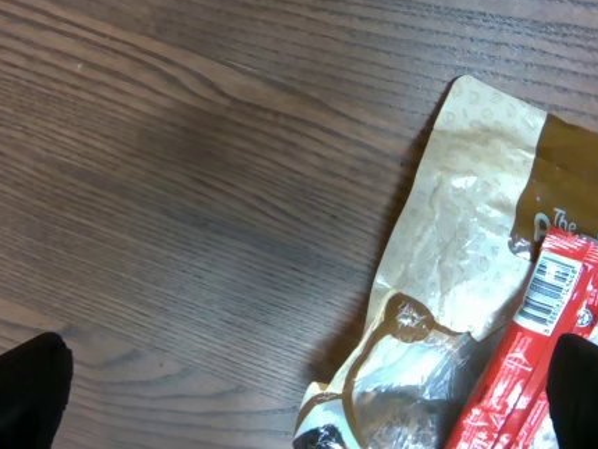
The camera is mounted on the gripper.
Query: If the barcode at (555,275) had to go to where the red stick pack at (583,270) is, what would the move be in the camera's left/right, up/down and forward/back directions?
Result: 0.010 metres right; 0.002 metres up; 0.002 metres back
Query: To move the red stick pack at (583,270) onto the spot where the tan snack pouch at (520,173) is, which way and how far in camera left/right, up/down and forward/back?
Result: 0.016 metres left; 0.039 metres up; 0.018 metres forward
